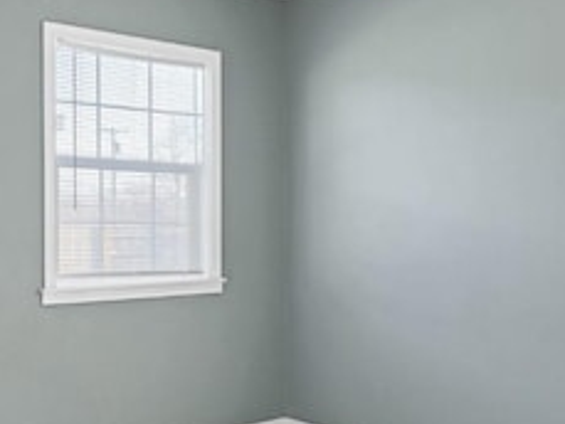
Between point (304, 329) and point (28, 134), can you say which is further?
point (304, 329)

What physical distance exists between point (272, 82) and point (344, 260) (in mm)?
1203

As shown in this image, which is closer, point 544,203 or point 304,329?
point 544,203

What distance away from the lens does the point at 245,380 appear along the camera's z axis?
465cm

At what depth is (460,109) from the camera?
157 inches

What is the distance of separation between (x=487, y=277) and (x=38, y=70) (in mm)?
2408

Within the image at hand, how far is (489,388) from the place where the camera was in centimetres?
379

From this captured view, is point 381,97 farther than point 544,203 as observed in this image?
Yes

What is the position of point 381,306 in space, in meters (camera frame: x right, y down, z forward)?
(0.53, 0.53, 4.32)

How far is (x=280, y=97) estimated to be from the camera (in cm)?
491

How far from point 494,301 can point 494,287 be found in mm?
71

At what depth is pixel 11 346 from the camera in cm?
368

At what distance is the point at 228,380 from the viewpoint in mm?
4559

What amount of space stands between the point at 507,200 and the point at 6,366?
2508 mm

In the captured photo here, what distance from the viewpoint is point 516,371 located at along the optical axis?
3.68m

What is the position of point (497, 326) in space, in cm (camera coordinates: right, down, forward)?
(101, 55, 377)

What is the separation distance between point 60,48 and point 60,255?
3.42ft

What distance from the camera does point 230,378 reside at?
4.57 meters

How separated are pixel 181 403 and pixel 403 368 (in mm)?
1243

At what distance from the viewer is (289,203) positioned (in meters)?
4.89

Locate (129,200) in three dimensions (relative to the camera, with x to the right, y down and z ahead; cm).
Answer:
(-84, -6, 423)
